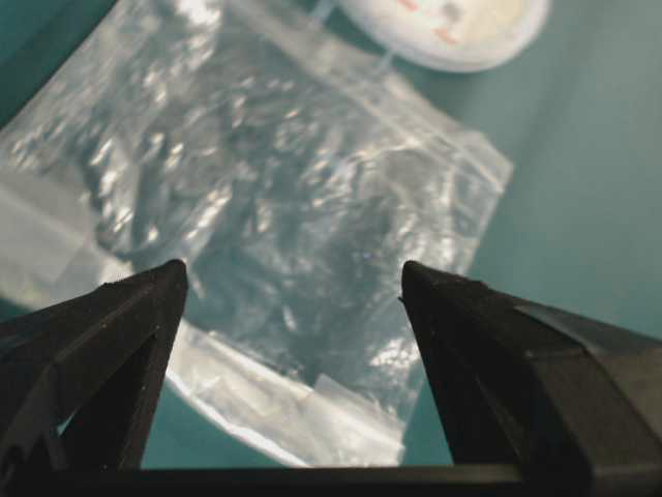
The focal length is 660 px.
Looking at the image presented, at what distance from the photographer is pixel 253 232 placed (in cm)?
31.1

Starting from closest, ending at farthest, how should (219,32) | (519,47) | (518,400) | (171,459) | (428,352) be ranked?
(518,400) < (428,352) < (171,459) < (219,32) < (519,47)

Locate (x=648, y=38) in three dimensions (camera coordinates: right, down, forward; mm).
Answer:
(242, -151, 480)

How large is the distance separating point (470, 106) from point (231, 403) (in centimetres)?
22.3

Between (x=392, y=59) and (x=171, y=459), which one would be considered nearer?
(x=171, y=459)

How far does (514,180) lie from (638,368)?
1.051ft

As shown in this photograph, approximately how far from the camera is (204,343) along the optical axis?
0.938ft

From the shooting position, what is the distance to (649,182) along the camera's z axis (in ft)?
1.437

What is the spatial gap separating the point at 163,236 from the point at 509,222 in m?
0.198

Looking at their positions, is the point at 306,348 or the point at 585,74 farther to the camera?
the point at 585,74

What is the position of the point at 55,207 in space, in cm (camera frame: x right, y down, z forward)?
(-11.0, -1.5, 27.3)

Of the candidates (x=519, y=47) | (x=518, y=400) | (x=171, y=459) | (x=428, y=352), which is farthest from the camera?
(x=519, y=47)

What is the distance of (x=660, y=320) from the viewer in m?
0.407

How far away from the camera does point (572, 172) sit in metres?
0.410

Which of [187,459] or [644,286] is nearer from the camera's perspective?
[187,459]

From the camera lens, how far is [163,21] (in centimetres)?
31.9

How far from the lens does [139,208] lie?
29.0 cm

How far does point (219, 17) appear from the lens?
0.333 meters

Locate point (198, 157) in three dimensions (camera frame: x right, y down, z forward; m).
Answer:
(-0.057, -0.041, 0.309)

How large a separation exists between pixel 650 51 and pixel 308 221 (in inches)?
12.54

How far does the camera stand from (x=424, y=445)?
317 millimetres

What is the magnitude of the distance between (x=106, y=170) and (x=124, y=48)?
0.062 metres

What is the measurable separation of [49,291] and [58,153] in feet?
0.199
